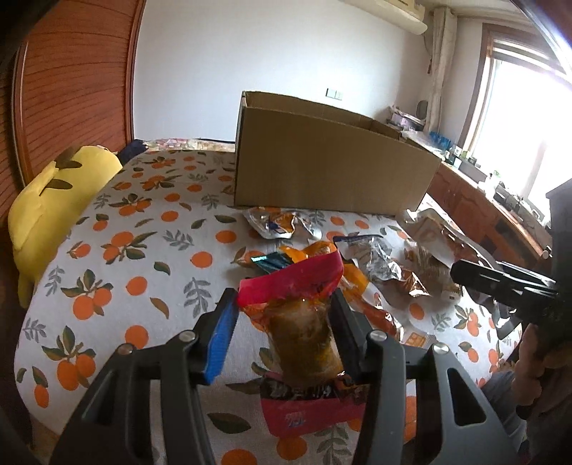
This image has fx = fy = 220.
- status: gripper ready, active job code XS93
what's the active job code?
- the active job code is XS93.
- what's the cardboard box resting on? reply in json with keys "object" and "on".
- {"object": "cardboard box", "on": "table"}
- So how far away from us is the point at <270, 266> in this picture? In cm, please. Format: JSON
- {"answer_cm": 18.7}
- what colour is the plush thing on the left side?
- it's yellow.
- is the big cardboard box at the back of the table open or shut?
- the cardboard box is open at the top.
